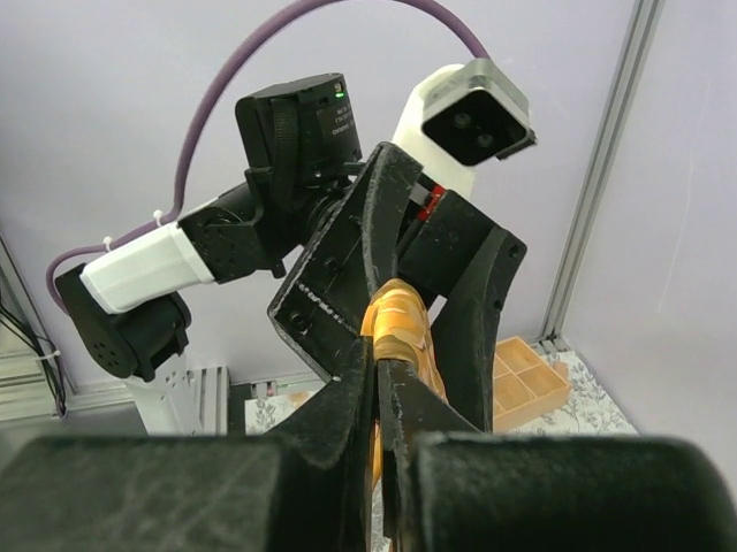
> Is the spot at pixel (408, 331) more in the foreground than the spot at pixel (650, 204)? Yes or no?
yes
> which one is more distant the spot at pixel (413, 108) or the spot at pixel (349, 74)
the spot at pixel (349, 74)
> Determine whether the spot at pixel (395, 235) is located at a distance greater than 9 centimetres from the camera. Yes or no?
yes
